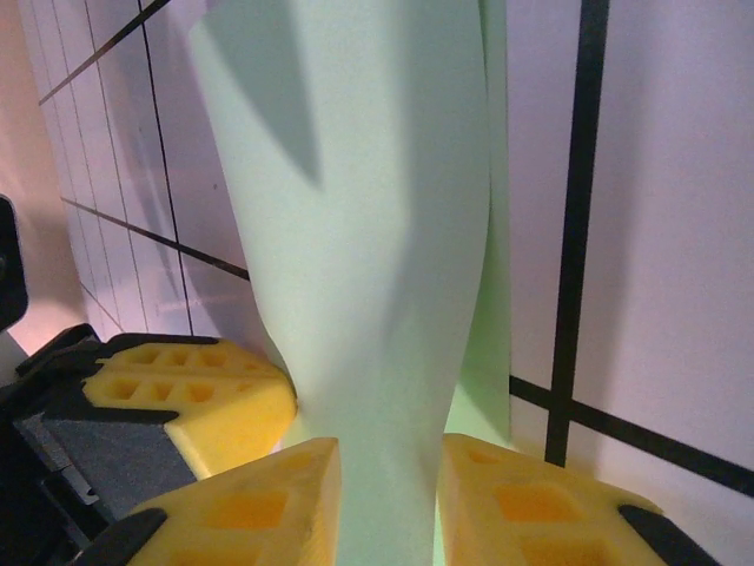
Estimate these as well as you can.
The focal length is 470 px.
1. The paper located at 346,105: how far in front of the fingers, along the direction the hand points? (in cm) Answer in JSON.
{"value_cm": 4.5}
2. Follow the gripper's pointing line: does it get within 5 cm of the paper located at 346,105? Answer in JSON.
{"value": false}
